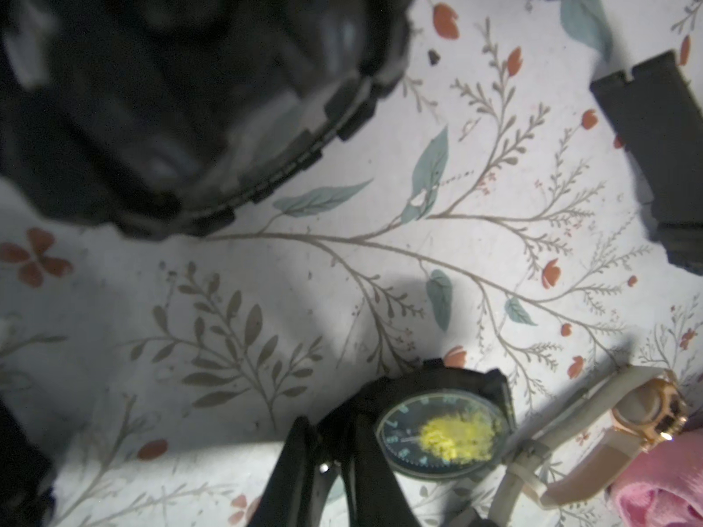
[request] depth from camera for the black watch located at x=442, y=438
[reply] About 99 millimetres.
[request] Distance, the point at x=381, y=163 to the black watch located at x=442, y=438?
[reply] Estimated: 84 millimetres.
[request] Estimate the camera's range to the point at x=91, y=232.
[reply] Roughly 63 millimetres.
